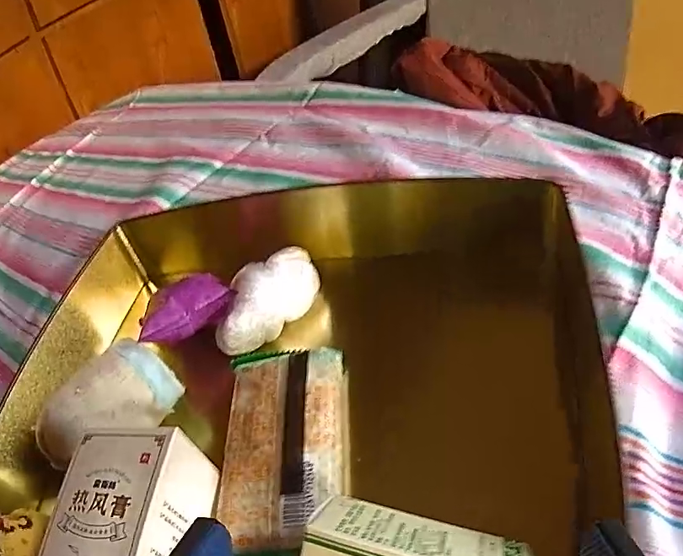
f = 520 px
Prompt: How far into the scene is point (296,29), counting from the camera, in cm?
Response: 129.6

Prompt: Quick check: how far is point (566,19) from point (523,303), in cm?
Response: 73.3

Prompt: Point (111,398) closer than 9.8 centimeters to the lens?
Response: No.

